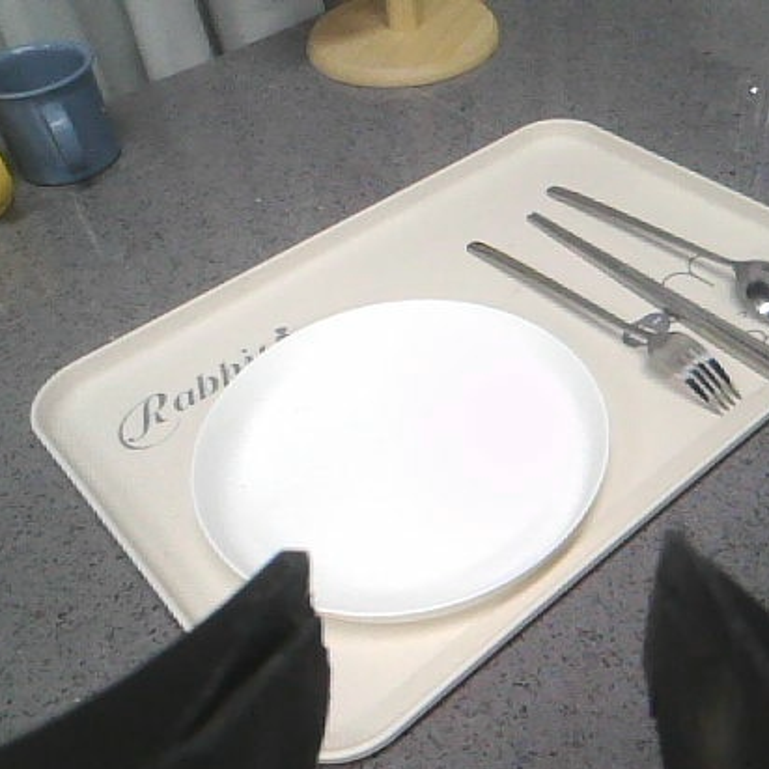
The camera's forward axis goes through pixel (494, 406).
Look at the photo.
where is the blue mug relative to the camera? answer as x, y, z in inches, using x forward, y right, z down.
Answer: 22.0, -10.9, -7.6
